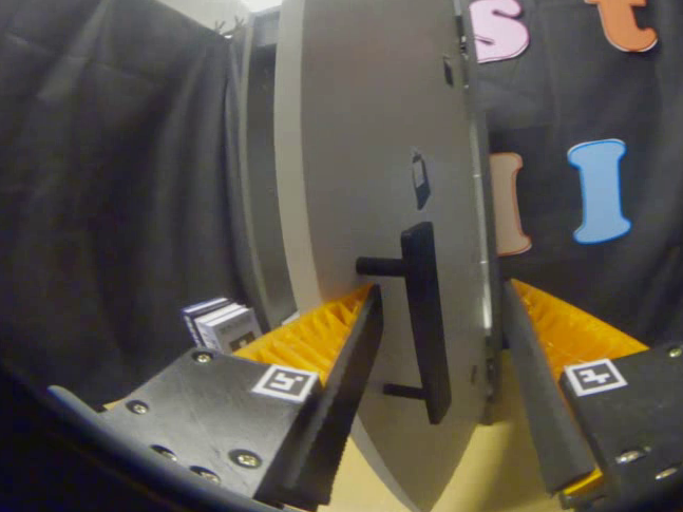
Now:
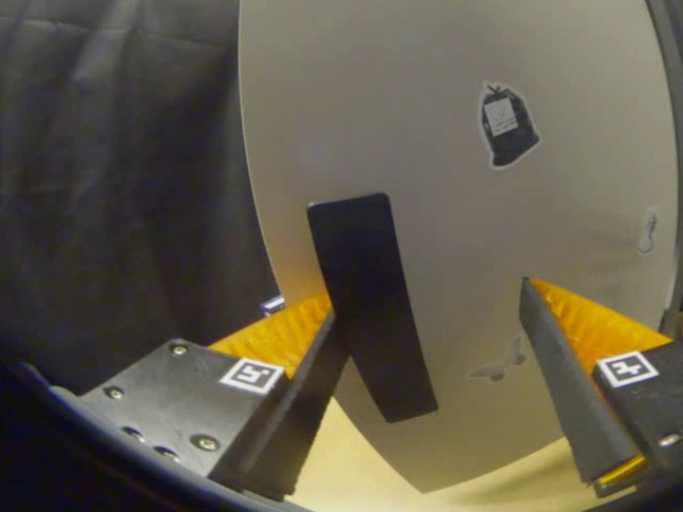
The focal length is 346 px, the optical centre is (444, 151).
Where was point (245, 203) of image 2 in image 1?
[170, 224]
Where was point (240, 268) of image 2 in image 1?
[164, 275]
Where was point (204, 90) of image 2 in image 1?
[145, 120]
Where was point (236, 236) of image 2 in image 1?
[162, 252]
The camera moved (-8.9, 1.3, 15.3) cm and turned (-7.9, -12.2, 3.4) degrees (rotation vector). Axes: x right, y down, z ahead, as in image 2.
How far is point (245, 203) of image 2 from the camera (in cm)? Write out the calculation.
In image 1: (170, 224)
Lens distortion: too large to triangulate
Estimated depth ≈ 82.8 cm
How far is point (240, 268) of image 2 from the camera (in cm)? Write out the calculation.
In image 1: (164, 275)
Lens distortion: too large to triangulate
Estimated depth ≈ 75.1 cm
